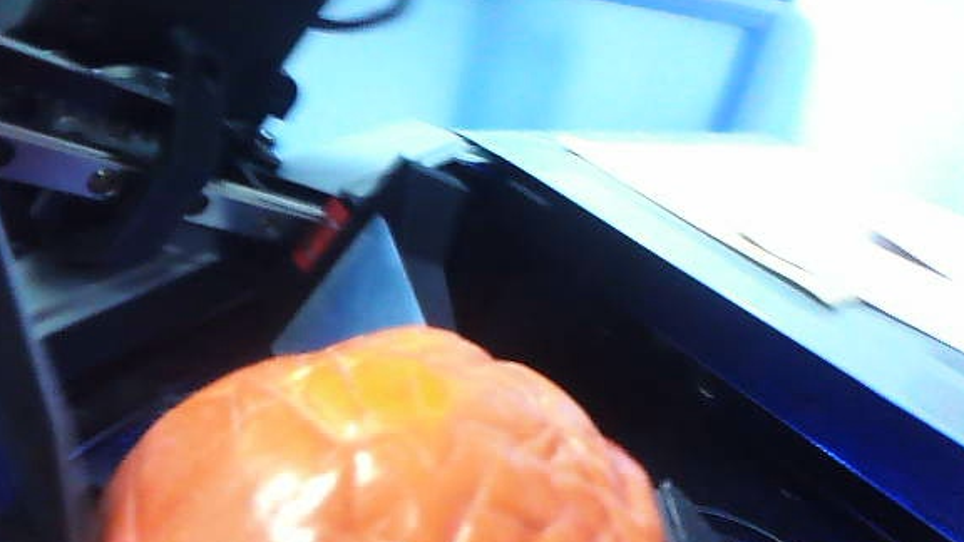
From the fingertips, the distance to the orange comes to 24 mm.
